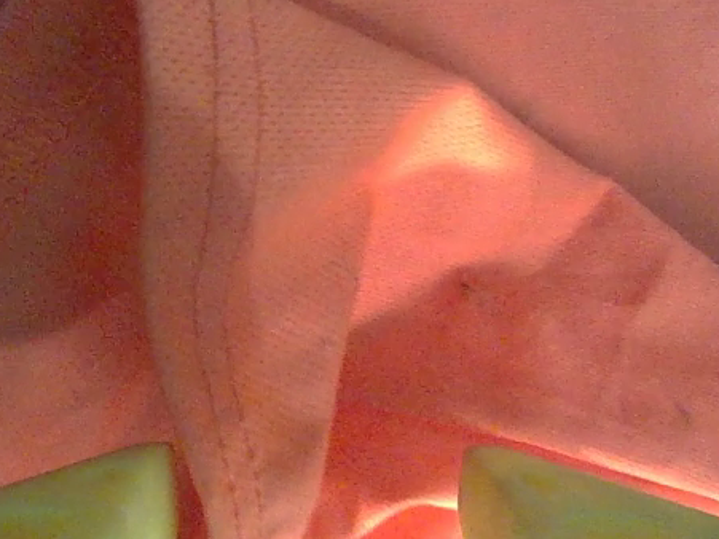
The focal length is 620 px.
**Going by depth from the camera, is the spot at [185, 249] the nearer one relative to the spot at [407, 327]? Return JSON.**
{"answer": true}

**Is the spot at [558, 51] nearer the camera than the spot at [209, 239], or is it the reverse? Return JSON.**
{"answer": "spot at [209, 239]"}

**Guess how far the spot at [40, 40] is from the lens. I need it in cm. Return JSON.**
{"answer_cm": 8.8}

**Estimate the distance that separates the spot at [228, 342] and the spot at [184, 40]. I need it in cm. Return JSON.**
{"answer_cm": 4.6}

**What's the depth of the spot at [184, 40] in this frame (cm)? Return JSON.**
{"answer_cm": 8.5}

